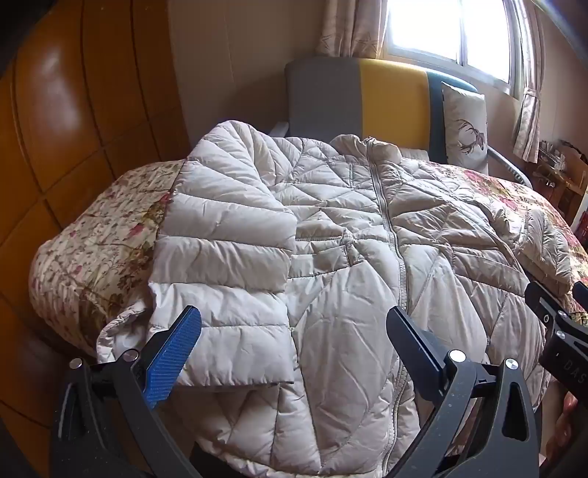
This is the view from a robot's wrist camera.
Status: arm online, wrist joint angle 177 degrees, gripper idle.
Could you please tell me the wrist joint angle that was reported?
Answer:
177 degrees
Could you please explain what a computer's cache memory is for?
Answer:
It keeps frequently used data close to the processor so that it can be reached quickly.
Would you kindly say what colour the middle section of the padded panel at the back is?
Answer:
Yellow
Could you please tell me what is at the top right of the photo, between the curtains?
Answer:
A window
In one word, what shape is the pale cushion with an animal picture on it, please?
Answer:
Square
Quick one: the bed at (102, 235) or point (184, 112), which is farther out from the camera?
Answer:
point (184, 112)
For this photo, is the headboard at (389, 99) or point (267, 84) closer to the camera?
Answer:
the headboard at (389, 99)
